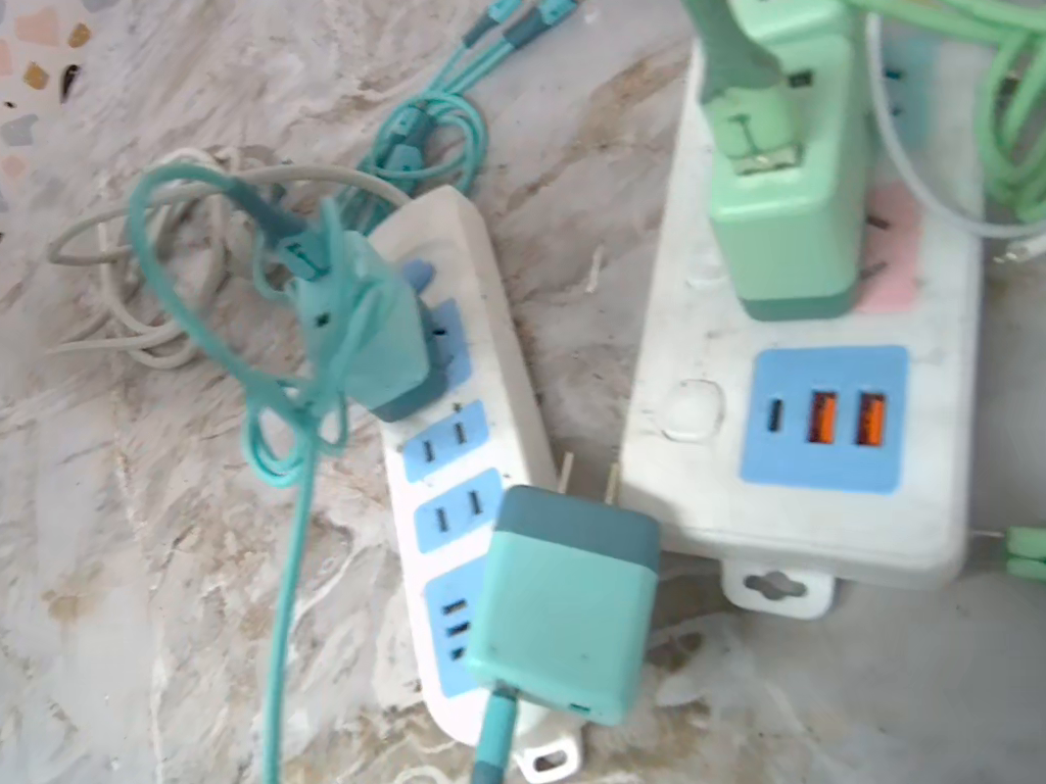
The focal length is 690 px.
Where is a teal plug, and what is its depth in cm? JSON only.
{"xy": [575, 551], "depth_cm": 16.5}
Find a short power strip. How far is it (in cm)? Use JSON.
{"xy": [466, 449], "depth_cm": 22.1}
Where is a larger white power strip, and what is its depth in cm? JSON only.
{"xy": [800, 429], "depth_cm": 16.4}
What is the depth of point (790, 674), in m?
0.177
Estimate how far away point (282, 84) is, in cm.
42.2
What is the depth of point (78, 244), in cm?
52.2
